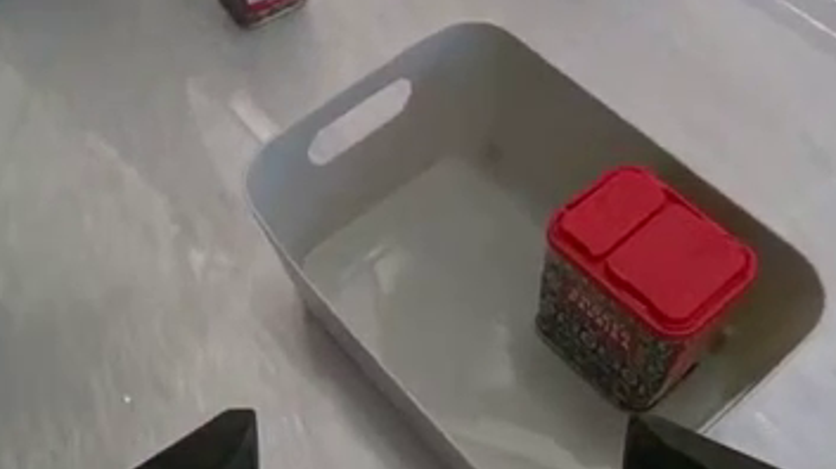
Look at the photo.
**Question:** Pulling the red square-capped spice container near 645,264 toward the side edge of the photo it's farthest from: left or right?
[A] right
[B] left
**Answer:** [B] left

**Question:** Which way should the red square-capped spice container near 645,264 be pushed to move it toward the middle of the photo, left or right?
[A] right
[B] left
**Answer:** [B] left

